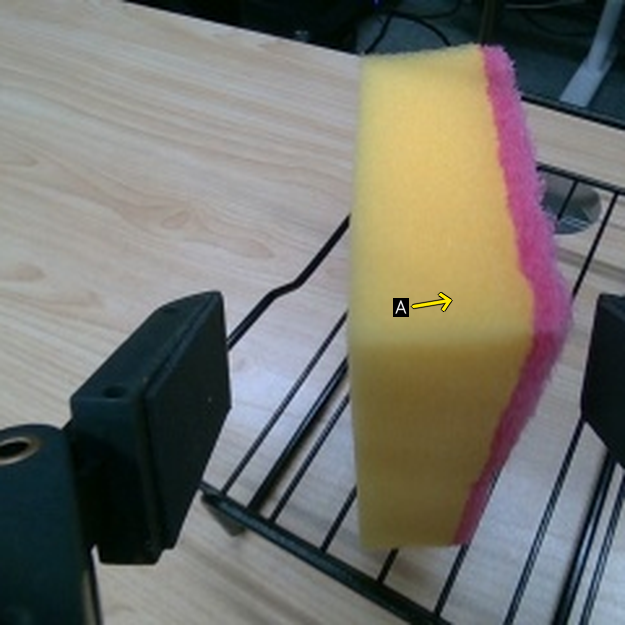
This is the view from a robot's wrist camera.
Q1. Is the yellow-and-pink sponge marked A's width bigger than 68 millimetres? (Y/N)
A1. N

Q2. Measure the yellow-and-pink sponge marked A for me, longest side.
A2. roughly 115 millimetres

